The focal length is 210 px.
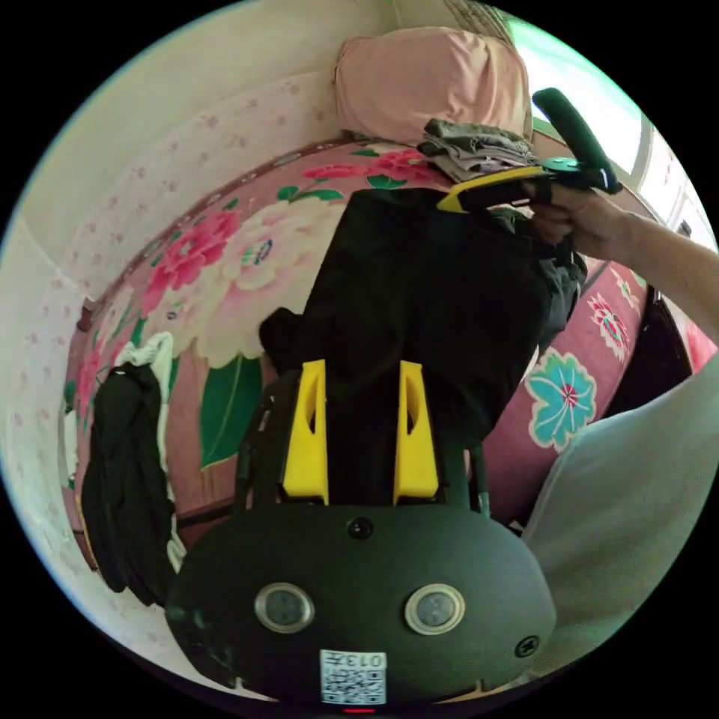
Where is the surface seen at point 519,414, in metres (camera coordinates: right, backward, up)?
(0.223, -0.247, -0.068)

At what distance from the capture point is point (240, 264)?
0.465 meters

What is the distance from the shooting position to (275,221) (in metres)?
0.527

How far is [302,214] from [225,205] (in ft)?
2.058

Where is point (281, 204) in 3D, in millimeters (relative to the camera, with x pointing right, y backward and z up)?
(-283, -574, 560)

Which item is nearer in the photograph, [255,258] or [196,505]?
[196,505]

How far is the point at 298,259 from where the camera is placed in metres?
0.425

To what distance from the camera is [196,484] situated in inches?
10.16

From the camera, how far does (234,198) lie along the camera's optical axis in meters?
0.733

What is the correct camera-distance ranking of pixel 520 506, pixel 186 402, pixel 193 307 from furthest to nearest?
pixel 193 307 > pixel 186 402 > pixel 520 506

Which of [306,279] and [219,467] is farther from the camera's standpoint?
[306,279]

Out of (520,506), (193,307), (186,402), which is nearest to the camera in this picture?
(520,506)

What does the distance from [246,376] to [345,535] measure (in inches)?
13.43

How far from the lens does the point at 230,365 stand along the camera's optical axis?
13.37 inches

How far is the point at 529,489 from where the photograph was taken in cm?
21.0

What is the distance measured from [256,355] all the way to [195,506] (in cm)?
29.2

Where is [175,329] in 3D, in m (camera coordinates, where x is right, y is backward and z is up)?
(-0.488, -0.416, 0.097)

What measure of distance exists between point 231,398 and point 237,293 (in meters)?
0.253

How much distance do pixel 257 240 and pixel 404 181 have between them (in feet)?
1.673

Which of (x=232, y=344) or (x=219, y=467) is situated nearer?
(x=219, y=467)

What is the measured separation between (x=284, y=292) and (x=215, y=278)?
0.894 ft

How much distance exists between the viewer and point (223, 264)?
484 millimetres

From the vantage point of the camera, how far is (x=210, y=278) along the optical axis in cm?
46.9
